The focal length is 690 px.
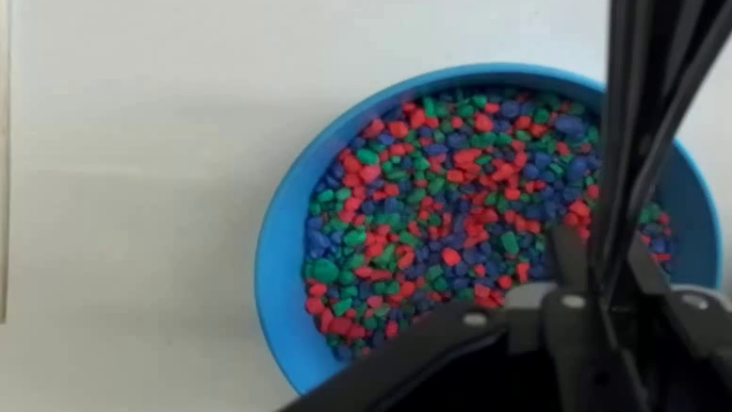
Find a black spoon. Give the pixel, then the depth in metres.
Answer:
(676, 57), 0.108 metres

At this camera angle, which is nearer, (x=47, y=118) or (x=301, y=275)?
(x=301, y=275)

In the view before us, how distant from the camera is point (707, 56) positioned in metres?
0.107

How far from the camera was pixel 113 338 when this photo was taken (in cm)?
35.1

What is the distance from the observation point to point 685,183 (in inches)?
9.41

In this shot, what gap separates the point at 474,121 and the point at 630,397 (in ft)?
0.563

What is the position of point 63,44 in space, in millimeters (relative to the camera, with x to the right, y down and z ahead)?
(-117, -63, 292)

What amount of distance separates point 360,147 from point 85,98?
4.79 inches

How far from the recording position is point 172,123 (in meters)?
0.303

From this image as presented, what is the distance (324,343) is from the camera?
290 millimetres

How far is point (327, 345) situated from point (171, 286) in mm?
89

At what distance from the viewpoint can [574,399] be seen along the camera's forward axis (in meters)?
0.090

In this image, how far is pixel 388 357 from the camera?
110 mm

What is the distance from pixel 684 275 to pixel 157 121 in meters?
0.225

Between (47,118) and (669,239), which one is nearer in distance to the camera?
(669,239)

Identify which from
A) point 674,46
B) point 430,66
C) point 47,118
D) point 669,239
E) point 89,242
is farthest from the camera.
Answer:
point 89,242

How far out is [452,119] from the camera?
0.250 metres

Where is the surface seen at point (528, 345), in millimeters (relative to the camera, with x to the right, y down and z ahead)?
(29, 25, 120)
